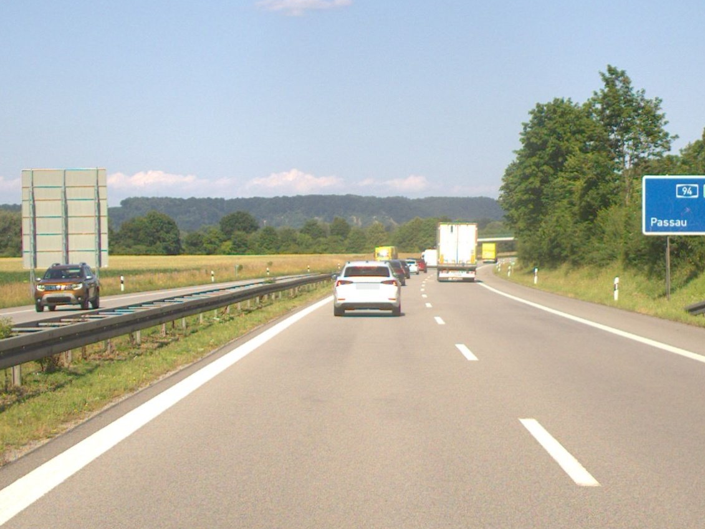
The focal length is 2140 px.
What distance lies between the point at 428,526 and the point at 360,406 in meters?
9.35

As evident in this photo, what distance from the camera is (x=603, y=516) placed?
41.0ft

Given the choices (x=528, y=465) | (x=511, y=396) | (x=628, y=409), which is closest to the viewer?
(x=528, y=465)

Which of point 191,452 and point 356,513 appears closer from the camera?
point 356,513

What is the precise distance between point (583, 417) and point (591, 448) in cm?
341

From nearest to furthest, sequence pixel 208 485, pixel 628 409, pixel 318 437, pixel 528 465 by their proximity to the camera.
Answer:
pixel 208 485
pixel 528 465
pixel 318 437
pixel 628 409

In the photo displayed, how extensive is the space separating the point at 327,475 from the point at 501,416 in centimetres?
544

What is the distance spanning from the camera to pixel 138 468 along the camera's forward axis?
592 inches

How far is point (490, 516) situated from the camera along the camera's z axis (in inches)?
491

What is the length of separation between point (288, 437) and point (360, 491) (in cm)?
421

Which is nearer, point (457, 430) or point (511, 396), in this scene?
point (457, 430)

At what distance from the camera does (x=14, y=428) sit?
58.6 ft

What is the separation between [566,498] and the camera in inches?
529

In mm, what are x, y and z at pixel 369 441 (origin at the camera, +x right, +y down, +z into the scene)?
(144, 1434, 17428)

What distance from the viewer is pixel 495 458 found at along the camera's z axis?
52.8 feet

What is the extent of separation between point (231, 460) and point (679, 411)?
6.67 m

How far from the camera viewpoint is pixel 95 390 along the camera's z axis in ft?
73.8

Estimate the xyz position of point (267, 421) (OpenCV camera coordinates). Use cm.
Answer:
(-78, 142, 1950)

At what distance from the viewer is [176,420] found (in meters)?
19.5

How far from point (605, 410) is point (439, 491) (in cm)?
742

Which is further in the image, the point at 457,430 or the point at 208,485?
the point at 457,430

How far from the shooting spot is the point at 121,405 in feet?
70.5

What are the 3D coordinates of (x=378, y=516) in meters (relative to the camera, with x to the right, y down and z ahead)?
(0.15, 1.45, 12.39)
